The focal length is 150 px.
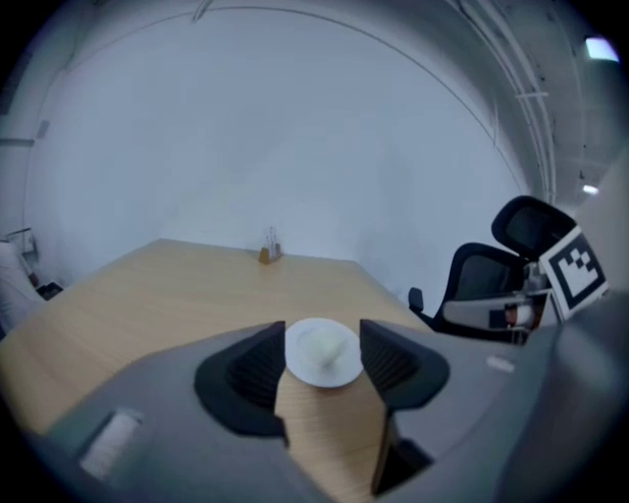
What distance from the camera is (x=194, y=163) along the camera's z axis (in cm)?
48.9

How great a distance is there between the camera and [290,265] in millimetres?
591

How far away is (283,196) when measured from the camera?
618mm

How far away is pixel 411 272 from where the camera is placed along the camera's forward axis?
0.889 metres

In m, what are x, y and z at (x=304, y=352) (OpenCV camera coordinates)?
(-0.018, 0.181, 0.246)

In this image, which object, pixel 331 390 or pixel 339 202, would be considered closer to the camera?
pixel 331 390

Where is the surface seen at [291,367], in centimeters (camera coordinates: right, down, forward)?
(-3.8, 18.7, 21.3)

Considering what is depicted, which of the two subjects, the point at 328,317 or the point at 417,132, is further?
the point at 417,132

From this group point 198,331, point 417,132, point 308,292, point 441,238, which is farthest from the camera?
point 441,238

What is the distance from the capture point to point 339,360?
24.0 centimetres

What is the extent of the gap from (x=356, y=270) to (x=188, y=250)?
27.78 inches

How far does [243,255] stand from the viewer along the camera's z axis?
59.0 centimetres

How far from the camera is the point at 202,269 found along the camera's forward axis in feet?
1.396

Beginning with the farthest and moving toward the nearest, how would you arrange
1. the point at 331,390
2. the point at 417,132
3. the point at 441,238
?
the point at 441,238 > the point at 417,132 > the point at 331,390

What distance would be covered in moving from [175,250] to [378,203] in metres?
0.924

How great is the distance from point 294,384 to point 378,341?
0.605ft

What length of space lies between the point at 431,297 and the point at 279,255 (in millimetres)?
1196

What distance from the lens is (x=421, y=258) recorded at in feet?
2.879

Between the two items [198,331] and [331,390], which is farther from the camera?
[198,331]

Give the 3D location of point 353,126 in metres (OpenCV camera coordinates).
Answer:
(0.180, -0.580, 0.583)

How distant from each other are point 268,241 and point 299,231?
154 mm

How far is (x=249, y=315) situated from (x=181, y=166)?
2.205 ft

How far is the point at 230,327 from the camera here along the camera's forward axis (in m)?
0.263
